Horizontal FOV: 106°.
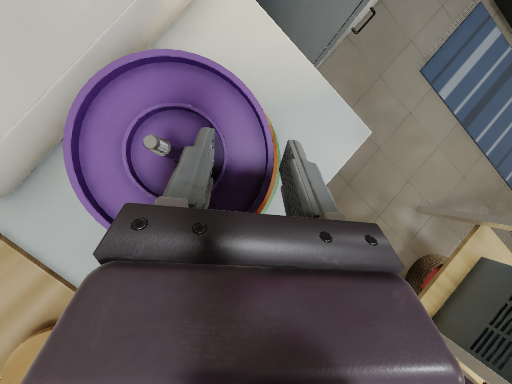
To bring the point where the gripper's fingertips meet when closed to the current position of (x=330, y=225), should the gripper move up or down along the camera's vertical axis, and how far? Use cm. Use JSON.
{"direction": "down", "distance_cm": 4.5}

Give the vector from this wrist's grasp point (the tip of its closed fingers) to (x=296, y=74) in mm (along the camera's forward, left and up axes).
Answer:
(115, -61, 130)

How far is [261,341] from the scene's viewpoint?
0.04 m

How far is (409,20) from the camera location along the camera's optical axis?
3.823 ft

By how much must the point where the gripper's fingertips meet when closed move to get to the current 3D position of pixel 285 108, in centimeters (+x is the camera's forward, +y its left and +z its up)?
(11.6, -4.6, 8.3)

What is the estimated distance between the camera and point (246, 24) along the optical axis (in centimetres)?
25.1

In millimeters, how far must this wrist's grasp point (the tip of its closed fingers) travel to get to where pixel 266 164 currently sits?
19

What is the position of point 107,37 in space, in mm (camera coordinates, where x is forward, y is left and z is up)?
(185, 142, 148)

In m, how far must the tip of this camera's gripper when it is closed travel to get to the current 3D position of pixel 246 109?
0.04

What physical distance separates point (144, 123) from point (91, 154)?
4.5cm

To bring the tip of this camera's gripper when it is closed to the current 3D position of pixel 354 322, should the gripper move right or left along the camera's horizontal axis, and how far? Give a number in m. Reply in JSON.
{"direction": "right", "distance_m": 0.030}

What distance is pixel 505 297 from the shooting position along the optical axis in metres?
0.82

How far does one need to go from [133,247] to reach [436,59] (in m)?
1.84

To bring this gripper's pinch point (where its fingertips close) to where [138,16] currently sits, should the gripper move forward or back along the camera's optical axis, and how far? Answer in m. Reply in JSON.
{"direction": "forward", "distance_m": 0.045}

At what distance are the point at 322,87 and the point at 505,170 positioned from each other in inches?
77.88

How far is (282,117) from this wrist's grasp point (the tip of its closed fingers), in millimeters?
143

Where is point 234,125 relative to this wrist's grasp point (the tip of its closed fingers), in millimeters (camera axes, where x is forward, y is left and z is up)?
(7, 12, 22)

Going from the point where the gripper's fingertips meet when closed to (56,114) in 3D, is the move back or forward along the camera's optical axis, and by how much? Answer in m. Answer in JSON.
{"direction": "forward", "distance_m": 0.048}

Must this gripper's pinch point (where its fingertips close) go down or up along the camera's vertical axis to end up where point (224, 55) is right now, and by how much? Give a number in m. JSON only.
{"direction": "up", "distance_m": 0.144}

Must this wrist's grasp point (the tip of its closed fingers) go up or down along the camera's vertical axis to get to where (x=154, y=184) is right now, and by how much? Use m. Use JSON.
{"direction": "down", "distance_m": 0.027}
